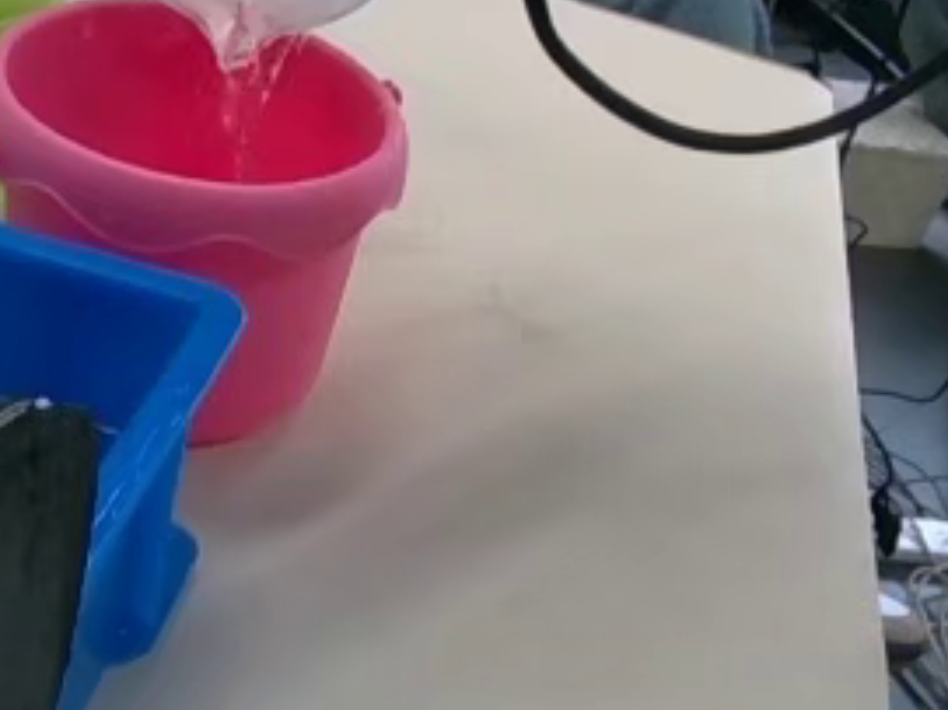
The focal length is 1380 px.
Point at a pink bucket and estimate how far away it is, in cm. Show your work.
Location: (96, 113)
Endpoints: (63, 4), (336, 314)
Apparent span = sqrt((336 - 63)^2 + (314 - 4)^2) = 413 px
True span: about 10.3 cm
Depth = focal length * true span / apparent span = 1380 * 10.3 / 413 = 34.4 cm
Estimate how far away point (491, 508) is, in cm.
36.7
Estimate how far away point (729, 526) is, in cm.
38.6
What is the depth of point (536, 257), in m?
0.478
